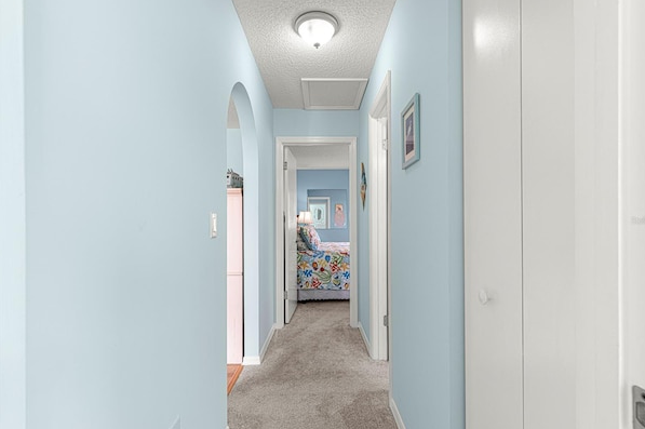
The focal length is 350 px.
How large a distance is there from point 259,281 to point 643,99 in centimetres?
274

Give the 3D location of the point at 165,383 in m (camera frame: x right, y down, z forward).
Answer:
(-0.51, 0.55, 1.14)

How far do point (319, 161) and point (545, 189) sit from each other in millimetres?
6443

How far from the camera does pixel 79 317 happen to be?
75 cm

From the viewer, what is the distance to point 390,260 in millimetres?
2138

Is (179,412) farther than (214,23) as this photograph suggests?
No

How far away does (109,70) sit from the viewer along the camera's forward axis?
33.6 inches

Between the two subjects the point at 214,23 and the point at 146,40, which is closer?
the point at 146,40

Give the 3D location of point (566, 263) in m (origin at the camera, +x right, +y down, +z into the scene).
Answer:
(0.51, 0.10, 0.73)

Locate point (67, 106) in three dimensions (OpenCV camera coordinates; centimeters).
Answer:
(-52, -22, 72)

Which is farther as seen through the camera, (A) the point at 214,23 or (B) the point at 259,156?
(B) the point at 259,156

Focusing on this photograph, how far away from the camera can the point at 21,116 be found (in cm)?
61

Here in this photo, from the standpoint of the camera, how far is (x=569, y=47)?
2.35 ft

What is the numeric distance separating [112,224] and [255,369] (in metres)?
2.17

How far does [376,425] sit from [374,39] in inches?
94.3

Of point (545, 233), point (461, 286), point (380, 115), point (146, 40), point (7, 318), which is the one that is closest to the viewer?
point (7, 318)

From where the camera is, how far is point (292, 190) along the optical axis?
455 cm

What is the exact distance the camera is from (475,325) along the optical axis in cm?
114

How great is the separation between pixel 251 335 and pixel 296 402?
2.58 feet

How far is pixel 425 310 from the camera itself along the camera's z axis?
148cm

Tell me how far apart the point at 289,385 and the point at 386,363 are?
0.82 metres

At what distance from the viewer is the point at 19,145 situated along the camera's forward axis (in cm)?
60

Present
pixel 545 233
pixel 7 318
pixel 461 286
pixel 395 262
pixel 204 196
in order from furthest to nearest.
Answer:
pixel 395 262, pixel 204 196, pixel 461 286, pixel 545 233, pixel 7 318
